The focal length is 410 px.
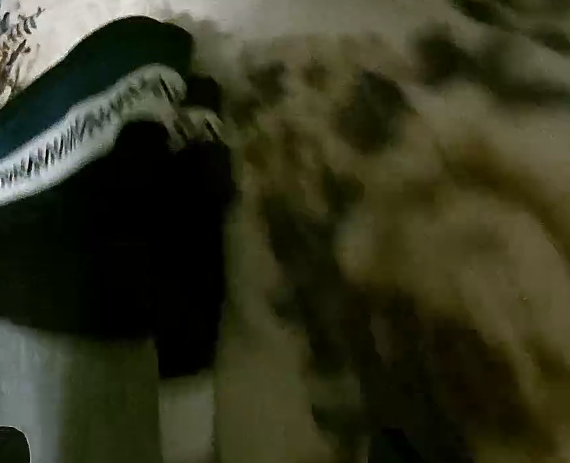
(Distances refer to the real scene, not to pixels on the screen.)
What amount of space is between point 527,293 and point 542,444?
0.168 feet

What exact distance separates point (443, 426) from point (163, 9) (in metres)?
0.25

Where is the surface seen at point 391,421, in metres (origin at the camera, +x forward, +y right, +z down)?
(0.138, 0.043, 0.068)

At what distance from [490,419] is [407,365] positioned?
0.04 metres

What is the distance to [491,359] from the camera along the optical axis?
0.12 meters

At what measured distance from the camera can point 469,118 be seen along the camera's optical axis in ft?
0.43

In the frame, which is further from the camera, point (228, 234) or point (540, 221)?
point (228, 234)

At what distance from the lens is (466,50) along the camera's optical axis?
12.9 centimetres

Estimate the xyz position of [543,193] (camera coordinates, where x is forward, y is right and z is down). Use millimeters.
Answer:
(115, 86, -17)

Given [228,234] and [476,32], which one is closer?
[476,32]

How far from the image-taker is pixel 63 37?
0.26 meters

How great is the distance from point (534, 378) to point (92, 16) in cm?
32.1

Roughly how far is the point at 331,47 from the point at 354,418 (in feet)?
0.49

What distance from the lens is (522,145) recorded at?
0.391 feet

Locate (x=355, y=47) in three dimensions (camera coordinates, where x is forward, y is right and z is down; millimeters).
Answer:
(153, 31, -75)

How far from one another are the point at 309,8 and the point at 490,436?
0.595 ft

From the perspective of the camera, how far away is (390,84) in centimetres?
14.5

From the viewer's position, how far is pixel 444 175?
135mm

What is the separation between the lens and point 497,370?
0.394 feet

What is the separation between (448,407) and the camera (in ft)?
0.42
